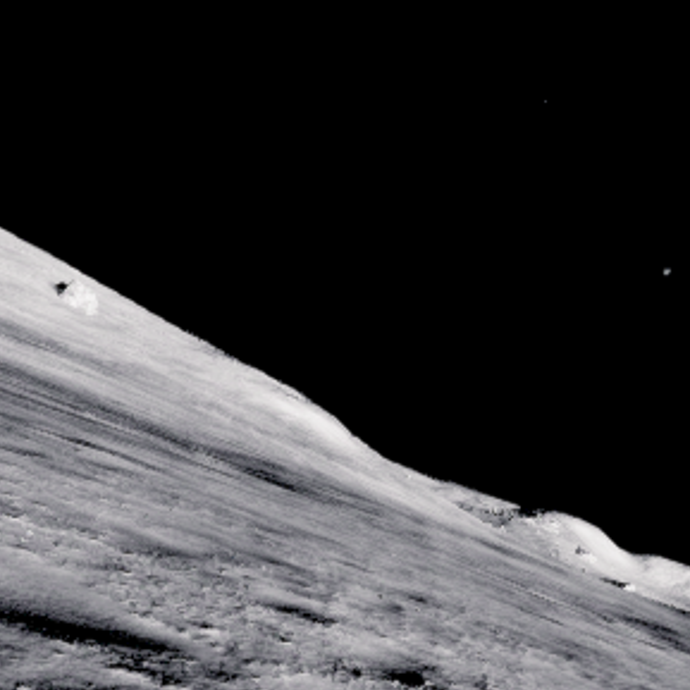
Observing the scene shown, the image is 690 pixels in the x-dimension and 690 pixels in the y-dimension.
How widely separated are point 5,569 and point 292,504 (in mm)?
11650

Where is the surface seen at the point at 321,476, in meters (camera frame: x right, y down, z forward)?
(-1.13, 7.37, 41.06)

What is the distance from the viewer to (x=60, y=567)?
14.5 feet

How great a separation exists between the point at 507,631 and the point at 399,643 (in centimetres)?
385

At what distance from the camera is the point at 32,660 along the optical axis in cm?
295

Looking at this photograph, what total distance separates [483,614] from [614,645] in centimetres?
480

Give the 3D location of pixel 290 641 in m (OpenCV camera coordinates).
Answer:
(-0.33, 1.88, 4.65)

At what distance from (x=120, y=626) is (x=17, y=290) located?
6942 centimetres

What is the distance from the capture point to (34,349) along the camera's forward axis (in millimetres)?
39131

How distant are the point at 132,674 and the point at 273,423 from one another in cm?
6474

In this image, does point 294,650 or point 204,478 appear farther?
point 204,478

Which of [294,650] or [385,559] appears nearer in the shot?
[294,650]

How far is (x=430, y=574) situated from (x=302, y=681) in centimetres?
911

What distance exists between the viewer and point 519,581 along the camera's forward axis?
2102 centimetres

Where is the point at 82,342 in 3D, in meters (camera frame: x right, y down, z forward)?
(-19.14, 0.48, 60.47)

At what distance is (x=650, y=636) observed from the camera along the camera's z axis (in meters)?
20.4

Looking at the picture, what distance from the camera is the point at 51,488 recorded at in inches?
267

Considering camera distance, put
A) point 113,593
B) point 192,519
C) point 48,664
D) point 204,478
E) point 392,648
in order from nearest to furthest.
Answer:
point 48,664, point 113,593, point 392,648, point 192,519, point 204,478

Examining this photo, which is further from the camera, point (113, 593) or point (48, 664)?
point (113, 593)

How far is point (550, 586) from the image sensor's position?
84.9 feet

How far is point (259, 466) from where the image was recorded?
2568 centimetres

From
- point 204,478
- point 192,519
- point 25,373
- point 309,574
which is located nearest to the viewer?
point 309,574

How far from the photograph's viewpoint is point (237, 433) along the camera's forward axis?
150 ft
